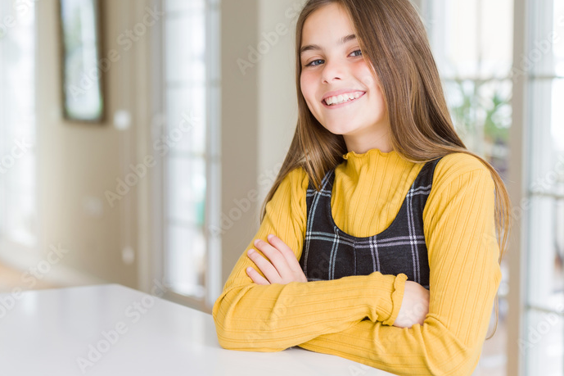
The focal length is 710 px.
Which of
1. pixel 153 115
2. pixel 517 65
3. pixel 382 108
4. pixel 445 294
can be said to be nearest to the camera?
pixel 445 294

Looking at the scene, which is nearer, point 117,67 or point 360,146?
point 360,146

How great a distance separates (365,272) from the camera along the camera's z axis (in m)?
1.17

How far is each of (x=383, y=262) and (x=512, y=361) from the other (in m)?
1.48

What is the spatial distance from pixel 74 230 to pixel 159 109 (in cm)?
102

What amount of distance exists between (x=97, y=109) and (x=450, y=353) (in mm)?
3605

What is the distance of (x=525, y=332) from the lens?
2.39 metres

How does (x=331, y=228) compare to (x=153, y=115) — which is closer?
(x=331, y=228)

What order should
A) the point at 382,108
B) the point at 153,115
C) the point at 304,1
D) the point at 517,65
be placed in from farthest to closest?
the point at 153,115
the point at 304,1
the point at 517,65
the point at 382,108

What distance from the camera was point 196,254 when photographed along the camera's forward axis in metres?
3.95

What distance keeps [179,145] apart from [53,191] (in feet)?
3.26

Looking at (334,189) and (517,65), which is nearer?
(334,189)

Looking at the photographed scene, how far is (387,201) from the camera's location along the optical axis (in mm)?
1180

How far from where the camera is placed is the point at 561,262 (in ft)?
7.72

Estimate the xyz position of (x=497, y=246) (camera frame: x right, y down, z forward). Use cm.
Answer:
(34, 9, 111)

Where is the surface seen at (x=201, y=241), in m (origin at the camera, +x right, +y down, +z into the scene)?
(-0.43, 0.29, 3.89)

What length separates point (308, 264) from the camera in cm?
126

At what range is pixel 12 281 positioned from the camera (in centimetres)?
443

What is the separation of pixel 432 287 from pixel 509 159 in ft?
4.82

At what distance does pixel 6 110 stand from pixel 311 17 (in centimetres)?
358

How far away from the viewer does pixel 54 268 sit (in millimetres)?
4562

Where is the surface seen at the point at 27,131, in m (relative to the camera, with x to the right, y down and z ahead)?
(-1.54, -0.34, 4.44)

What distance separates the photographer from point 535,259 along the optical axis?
7.83 feet
